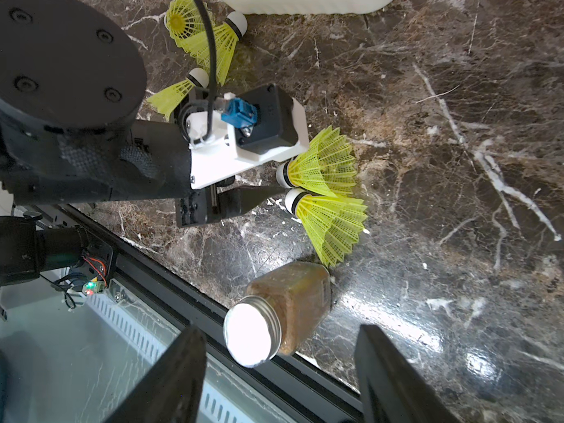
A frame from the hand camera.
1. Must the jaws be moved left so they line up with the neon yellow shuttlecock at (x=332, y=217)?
No
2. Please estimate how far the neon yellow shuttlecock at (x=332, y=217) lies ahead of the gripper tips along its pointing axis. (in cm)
15.4 cm
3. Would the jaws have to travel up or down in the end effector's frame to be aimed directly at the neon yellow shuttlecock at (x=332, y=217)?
Down
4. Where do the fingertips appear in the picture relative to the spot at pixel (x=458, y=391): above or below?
Above
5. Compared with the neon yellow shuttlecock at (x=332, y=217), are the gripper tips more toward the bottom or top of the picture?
Bottom
